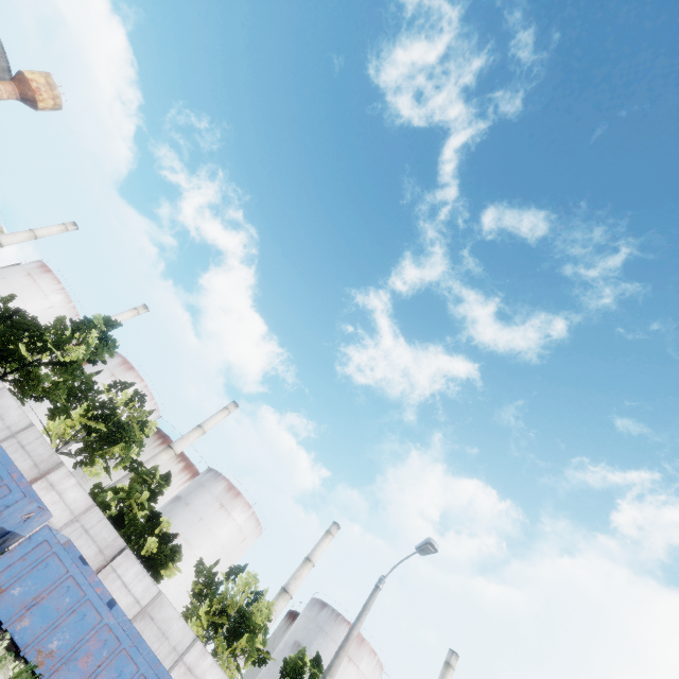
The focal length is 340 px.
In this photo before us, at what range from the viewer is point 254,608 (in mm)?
20438

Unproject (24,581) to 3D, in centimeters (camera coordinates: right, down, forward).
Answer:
(-1031, 794, 1112)

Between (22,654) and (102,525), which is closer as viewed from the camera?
(22,654)

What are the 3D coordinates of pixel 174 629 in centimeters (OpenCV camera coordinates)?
(-822, 1446, 1692)

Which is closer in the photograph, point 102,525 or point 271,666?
point 102,525

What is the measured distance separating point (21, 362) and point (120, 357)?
30588 millimetres

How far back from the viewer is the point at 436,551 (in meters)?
11.9

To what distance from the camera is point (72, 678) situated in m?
10.4

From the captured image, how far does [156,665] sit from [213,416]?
40.3m

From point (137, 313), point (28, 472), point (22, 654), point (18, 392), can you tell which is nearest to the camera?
point (22, 654)

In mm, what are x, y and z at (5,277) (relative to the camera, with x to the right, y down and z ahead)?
(-50983, -9483, 51875)

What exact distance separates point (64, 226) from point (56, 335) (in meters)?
51.5

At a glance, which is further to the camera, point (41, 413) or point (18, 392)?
point (41, 413)

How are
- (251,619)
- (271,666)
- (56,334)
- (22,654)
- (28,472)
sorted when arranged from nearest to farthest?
1. (22,654)
2. (28,472)
3. (251,619)
4. (56,334)
5. (271,666)

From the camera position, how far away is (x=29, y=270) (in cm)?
5403

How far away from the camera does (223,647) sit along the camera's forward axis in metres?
18.9

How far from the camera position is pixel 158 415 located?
55562 millimetres

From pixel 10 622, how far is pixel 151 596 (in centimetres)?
782

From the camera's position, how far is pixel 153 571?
20.9m

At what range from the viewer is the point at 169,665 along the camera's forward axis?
637 inches

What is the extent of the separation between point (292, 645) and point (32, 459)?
44.0 meters

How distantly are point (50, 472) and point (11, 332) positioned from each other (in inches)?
407

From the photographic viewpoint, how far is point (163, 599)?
17359 millimetres
